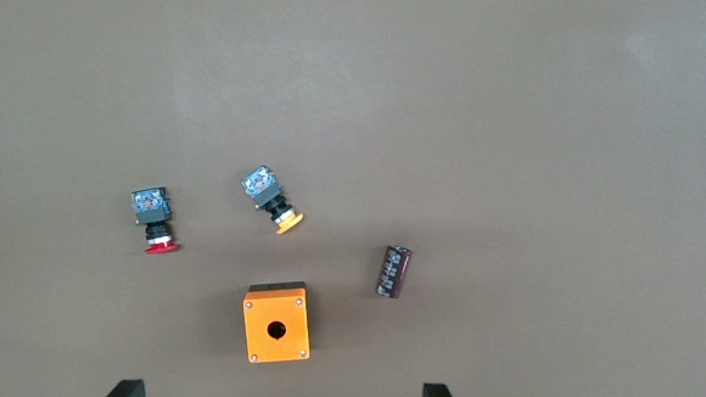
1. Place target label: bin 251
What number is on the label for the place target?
The place target is labelled bin 251.
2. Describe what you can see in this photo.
A few electrical-looking parts lie spread out on a plain grey-brown surface. There are two push-button switches, one with a red cap and one with a yellow cap, along with an orange box and a dark cylinder with pale markings. Two dark tips, probably the gripper's, show at the bottom edge.
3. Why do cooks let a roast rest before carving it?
Resting helps the meat hold on to its juices when it is cut.
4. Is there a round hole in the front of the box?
Yes, there is a round dark hole in the middle of its face.
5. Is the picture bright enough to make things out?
Yes, the lighting is fairly even and the objects are easy to make out.
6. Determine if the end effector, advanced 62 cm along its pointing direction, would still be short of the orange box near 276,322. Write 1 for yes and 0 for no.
0
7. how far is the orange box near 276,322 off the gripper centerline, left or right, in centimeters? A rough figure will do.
4 cm to the left
